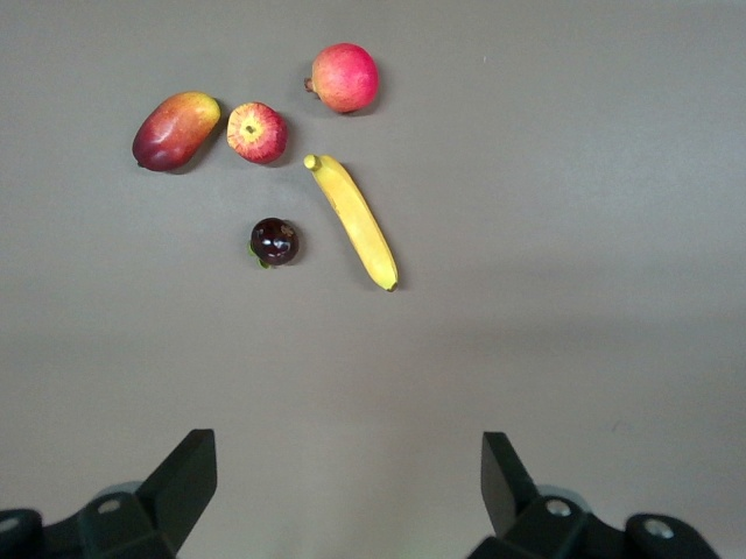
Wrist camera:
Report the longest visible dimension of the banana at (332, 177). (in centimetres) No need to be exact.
About 18 cm

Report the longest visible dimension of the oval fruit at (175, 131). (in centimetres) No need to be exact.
About 11 cm

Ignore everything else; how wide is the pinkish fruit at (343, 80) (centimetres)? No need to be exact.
About 8 cm

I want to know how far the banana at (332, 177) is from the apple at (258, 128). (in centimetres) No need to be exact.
About 10 cm

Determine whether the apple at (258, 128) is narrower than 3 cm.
Nope

